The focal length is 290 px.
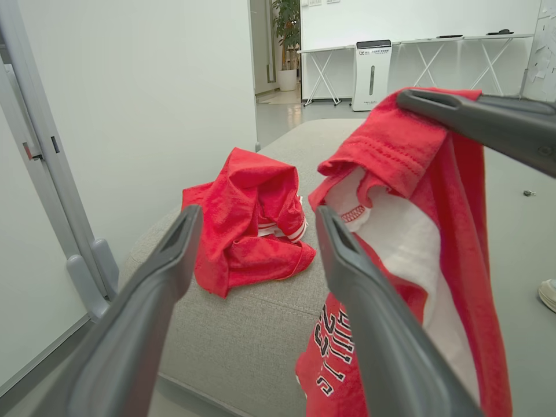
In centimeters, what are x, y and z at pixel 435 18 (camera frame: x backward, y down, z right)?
(-299.5, -199.0, 165.1)

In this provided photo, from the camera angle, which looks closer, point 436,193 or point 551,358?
point 436,193

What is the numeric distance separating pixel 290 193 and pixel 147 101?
58.9 cm

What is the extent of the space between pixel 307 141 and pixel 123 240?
60.3cm

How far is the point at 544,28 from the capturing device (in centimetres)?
242.2

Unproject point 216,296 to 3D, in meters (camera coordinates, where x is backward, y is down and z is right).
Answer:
(-0.382, 0.119, -0.083)

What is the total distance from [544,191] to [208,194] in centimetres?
156.1

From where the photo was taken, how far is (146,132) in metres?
0.766

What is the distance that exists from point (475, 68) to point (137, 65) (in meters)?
3.574

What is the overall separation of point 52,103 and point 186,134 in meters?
0.429

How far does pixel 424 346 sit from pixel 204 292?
14.31 inches

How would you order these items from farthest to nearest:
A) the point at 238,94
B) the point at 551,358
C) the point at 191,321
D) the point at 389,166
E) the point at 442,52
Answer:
the point at 442,52
the point at 238,94
the point at 551,358
the point at 191,321
the point at 389,166

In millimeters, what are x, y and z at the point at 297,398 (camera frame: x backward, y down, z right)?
(-362, 237, 25)

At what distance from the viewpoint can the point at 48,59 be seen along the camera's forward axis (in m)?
0.504

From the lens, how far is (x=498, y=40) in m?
2.859

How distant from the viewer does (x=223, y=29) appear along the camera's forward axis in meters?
1.033

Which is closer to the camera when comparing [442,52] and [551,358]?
[551,358]

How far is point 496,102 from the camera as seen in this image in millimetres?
142

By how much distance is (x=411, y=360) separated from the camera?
2.35 inches

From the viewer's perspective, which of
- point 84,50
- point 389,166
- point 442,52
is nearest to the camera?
point 389,166

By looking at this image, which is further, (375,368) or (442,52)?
(442,52)

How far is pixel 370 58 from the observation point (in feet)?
10.184

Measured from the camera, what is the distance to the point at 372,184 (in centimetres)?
15.1
